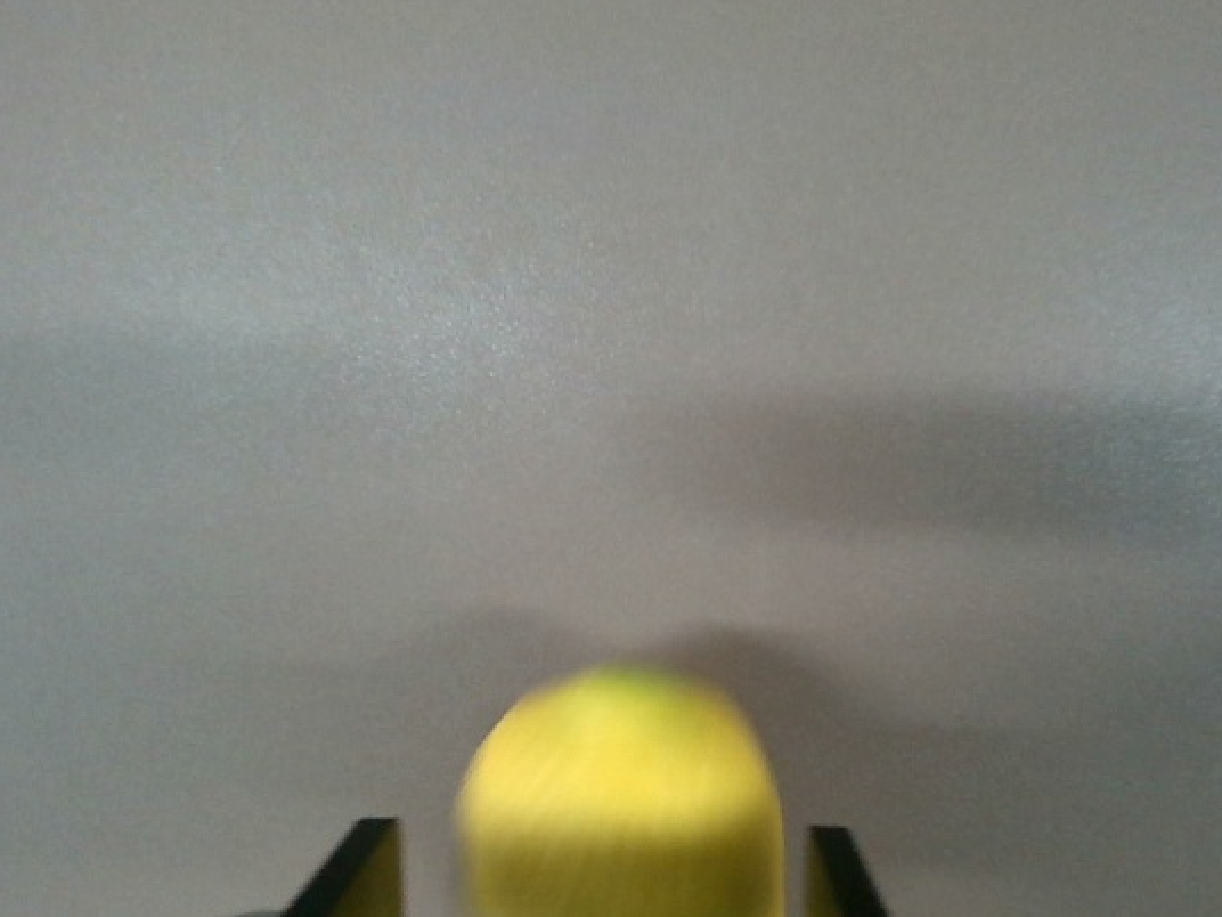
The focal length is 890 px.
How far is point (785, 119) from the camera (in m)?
0.193
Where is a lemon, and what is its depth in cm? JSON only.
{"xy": [621, 872], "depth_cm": 16.1}
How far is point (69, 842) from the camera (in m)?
0.241
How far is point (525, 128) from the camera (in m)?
0.198
